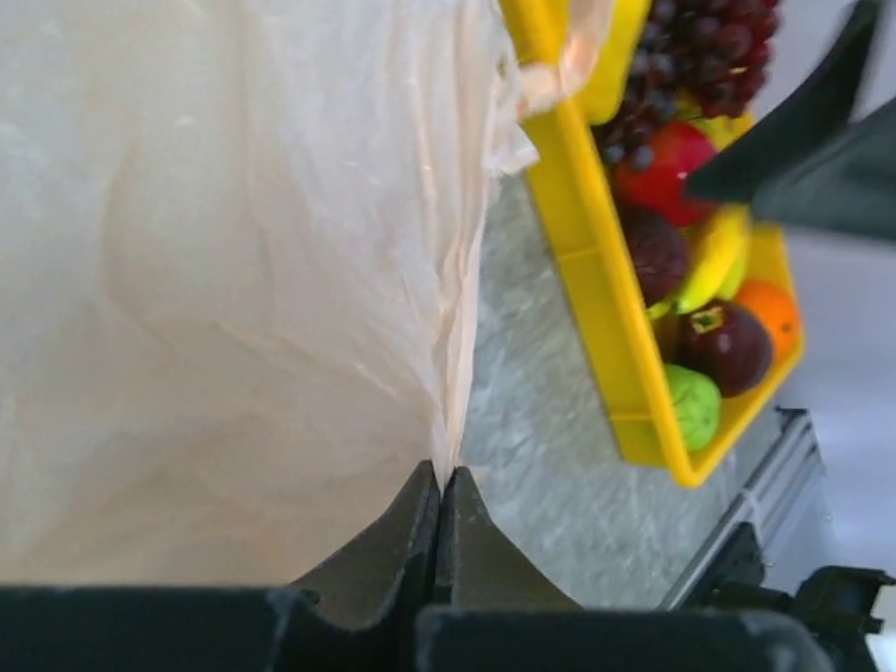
Which of the orange fruit at (766, 301) or the red fruit at (680, 146) sits with a smaller gap to the image's lower border?
the orange fruit

Reading the picture upward from its lower edge, which comes last, the red fruit at (680, 146) or the orange fruit at (766, 301)?
the red fruit

One statement says the maroon fruit at (724, 343) is right of the image centre; another says it is left. Which should be rejected, the first or the second?
the second

